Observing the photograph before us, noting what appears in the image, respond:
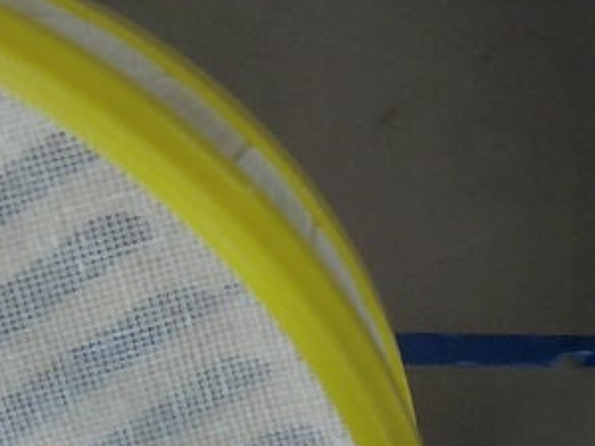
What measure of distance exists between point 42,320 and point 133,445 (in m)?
0.027

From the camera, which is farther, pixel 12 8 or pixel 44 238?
pixel 44 238

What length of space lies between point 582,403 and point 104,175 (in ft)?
0.573

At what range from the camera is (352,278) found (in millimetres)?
136

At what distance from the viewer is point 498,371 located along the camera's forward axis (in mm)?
267

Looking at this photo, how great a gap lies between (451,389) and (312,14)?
0.115m

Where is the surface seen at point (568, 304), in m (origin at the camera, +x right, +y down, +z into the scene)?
(0.078, 0.023, 0.261)

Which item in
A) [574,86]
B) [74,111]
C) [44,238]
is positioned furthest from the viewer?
[574,86]

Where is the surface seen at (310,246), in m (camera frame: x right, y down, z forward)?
(0.002, 0.003, 0.124)

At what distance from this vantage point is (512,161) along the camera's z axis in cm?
25.5

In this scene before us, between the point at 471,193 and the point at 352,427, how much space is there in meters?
0.145

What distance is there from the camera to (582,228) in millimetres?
257

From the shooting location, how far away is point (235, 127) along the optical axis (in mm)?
136

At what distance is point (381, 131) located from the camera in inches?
10.12

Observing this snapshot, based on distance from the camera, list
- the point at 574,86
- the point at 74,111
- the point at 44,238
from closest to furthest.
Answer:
the point at 74,111, the point at 44,238, the point at 574,86

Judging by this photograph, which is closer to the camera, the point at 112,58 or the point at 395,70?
the point at 112,58

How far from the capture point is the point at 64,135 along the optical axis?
0.150 metres

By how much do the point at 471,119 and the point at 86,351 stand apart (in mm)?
135

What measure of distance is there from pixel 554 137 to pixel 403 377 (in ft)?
0.396

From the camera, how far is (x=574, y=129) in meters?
0.252

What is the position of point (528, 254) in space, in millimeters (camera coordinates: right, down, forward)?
(66, 9, 260)

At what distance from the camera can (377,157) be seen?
0.849 feet

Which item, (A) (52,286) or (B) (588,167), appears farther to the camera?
(B) (588,167)
